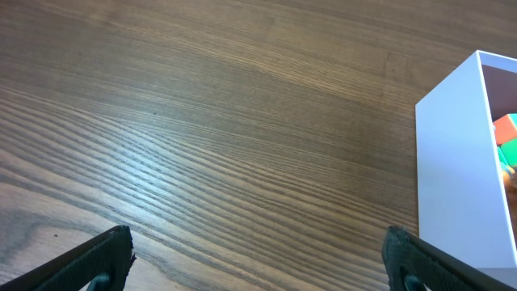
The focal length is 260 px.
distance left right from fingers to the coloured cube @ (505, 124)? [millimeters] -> 251 mm to the right to line up with the coloured cube @ (505, 124).
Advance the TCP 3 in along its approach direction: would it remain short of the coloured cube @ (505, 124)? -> yes
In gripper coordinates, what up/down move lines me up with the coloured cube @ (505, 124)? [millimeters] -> The up/down move of the end effector in its own frame that lines it up with the coloured cube @ (505, 124) is 24 mm down.
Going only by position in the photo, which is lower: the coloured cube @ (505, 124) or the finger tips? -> The finger tips are lower in the photo.
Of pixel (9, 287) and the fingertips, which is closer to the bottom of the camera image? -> Pixel (9, 287) is closer to the bottom edge than the fingertips.
